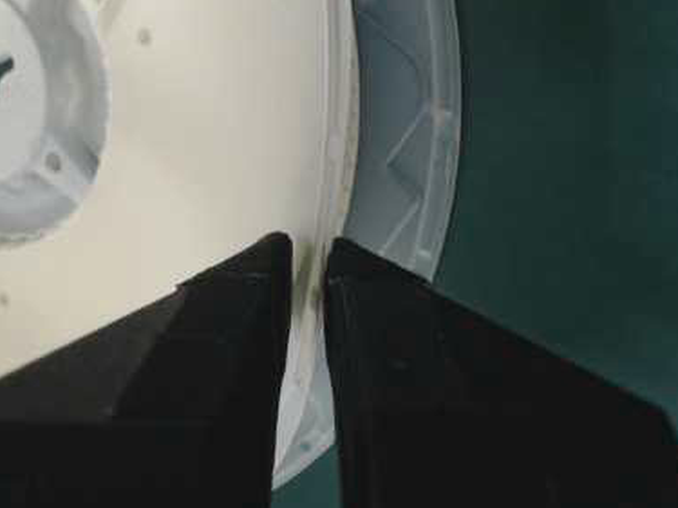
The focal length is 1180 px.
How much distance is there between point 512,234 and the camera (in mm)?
169

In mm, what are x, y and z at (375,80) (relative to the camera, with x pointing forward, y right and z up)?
(178, 5, 26)

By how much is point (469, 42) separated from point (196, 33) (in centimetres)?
4.4

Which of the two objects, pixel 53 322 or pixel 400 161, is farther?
pixel 53 322

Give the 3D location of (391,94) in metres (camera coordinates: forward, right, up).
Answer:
(0.178, 0.008, 0.024)

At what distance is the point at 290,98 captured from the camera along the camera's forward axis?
0.589ft

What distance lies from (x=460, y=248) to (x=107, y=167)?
6.0 centimetres

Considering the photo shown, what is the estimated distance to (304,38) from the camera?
0.581 feet

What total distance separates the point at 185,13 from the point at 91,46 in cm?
2.0

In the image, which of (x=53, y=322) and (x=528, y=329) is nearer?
(x=528, y=329)

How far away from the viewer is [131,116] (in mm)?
192

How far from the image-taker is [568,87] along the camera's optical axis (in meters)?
0.160

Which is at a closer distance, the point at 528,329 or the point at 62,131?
the point at 528,329

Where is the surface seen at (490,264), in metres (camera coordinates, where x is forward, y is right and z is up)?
(0.174, 0.022, -0.002)

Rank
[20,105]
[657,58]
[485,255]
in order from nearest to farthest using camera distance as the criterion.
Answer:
[657,58] < [485,255] < [20,105]

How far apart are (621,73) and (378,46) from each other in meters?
0.038

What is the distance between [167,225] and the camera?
19.2cm

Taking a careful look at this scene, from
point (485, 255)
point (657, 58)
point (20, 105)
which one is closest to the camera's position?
point (657, 58)

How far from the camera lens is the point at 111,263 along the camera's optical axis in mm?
197

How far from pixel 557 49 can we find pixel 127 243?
0.079 m

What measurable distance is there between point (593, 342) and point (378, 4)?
0.193ft

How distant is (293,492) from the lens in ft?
0.648

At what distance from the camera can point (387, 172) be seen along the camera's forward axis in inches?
7.08
